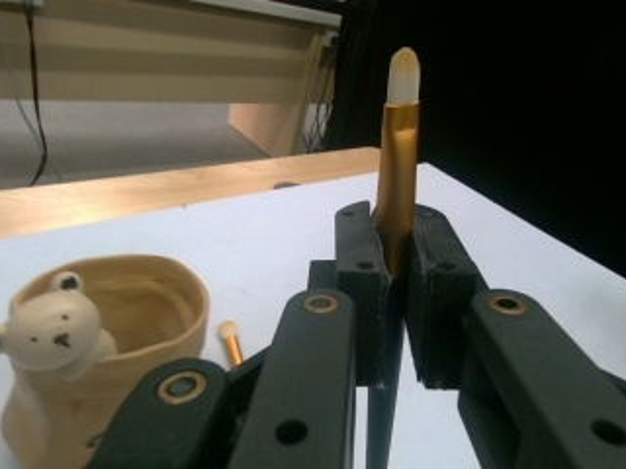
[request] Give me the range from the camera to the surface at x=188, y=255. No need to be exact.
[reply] Approximately 342 mm
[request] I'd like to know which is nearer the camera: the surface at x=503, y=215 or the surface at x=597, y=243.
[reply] The surface at x=503, y=215
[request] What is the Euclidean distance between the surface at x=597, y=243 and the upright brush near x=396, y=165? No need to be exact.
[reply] Approximately 1108 mm
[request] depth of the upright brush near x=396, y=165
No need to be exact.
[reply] Approximately 89 mm
